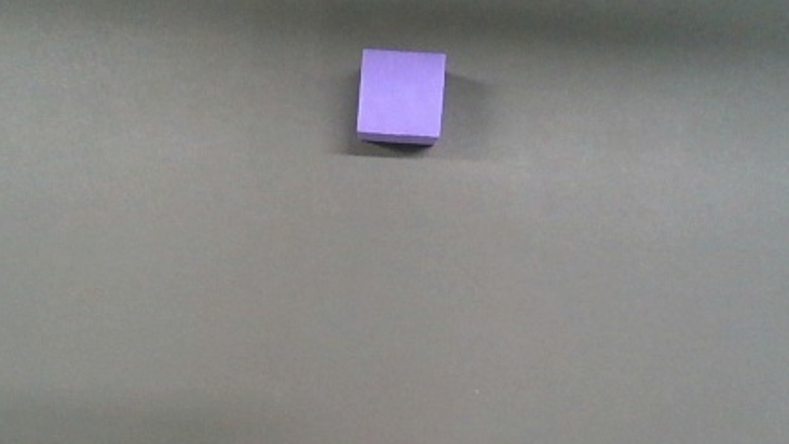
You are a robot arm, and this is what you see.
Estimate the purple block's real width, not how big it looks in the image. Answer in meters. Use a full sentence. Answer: The width of the purple block is 0.060 metres.
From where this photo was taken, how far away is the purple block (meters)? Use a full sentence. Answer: The distance from the camera to the purple block is 0.510 metres.
